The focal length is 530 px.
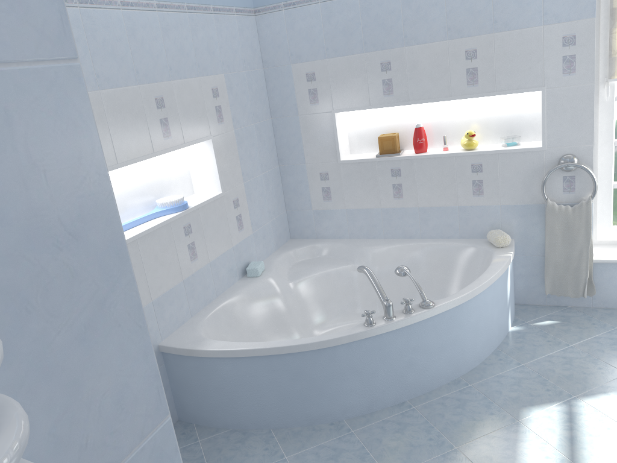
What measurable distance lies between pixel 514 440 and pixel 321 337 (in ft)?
3.07

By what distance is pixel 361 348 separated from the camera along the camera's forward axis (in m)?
2.50

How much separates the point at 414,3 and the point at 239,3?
3.54 feet

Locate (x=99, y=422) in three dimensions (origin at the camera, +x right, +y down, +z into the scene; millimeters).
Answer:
(-172, 158, 441)

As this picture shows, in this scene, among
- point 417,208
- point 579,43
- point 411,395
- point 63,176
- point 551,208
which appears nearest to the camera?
point 63,176

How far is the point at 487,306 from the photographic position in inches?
112

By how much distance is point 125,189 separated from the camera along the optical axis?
2.70 meters

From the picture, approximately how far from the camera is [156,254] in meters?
2.62

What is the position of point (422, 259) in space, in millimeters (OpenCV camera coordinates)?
(737, 182, 3467)

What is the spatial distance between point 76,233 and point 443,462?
2.17 metres

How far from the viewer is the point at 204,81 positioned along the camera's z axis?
2995 millimetres

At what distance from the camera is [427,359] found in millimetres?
2643

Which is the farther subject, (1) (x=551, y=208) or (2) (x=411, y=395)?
(1) (x=551, y=208)

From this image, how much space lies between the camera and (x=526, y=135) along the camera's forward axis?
3270 millimetres

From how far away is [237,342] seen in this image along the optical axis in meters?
2.53

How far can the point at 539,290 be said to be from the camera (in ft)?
11.0

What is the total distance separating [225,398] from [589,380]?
1.77m

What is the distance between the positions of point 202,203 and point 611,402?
88.0 inches

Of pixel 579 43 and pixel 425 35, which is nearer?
pixel 579 43

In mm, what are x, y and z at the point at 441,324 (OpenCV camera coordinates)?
(659, 460, 2640)

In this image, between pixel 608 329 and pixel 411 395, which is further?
pixel 608 329

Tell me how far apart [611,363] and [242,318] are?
6.43ft

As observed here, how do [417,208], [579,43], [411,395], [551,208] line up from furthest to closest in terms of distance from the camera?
[417,208], [551,208], [579,43], [411,395]
